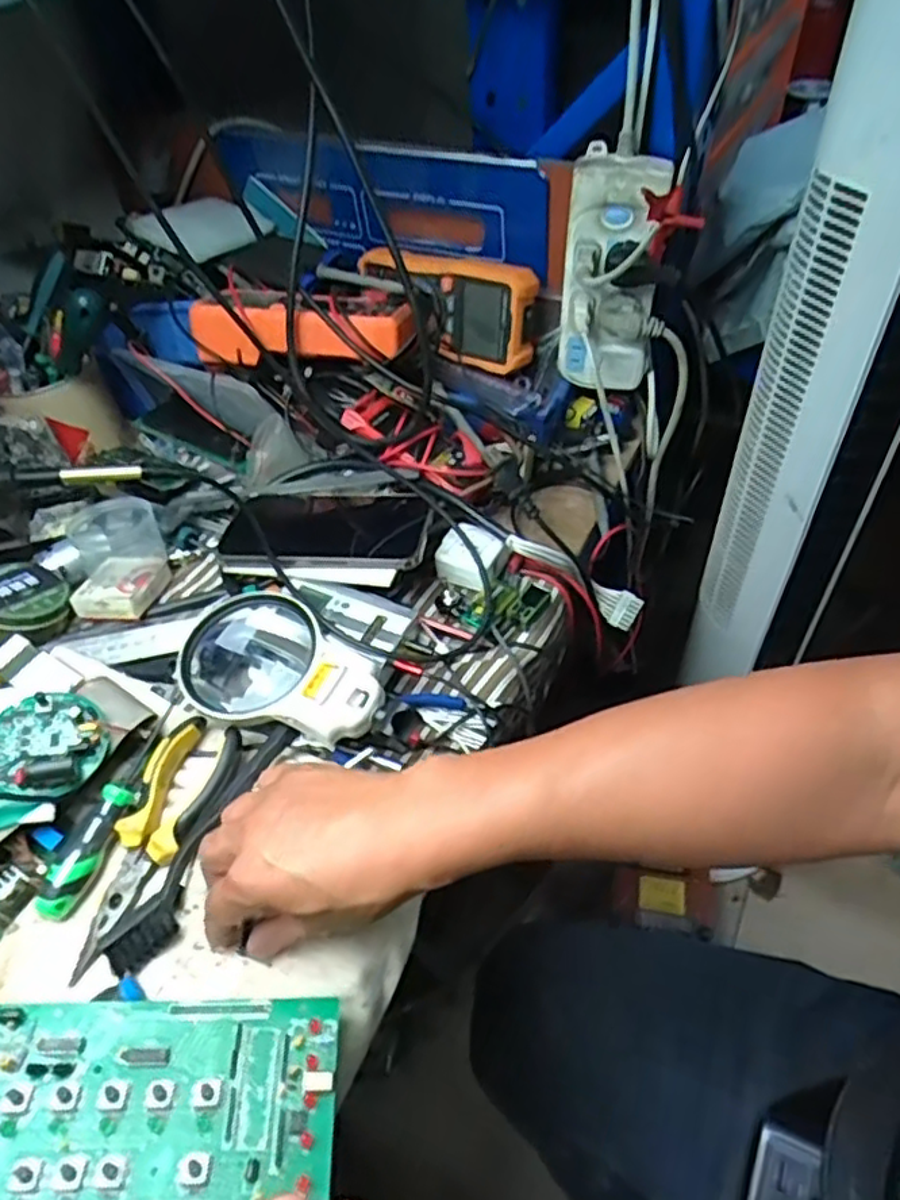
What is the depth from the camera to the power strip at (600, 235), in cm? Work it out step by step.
Opposite edges: (626, 155), (592, 390)
Real span across the line of sight ≈ 19.2 cm
Apparent span = √((626 − 592)² + (390 − 155)²) = 237 px
Focal length ≈ 770 px
Distance from the camera = focal length × real span ÷ apparent span = 770 × 19.2 ÷ 237 = 62.4 cm
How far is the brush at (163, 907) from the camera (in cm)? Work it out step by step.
Opposite edges: (295, 732), (113, 973)
Real span across the line of sight ≈ 18.2 cm
Apparent span = √((295 − 113)² + (973 − 732)²) = 302 px
Distance from the camera = focal length × real span ÷ apparent span = 770 × 18.2 ÷ 302 = 46.4 cm
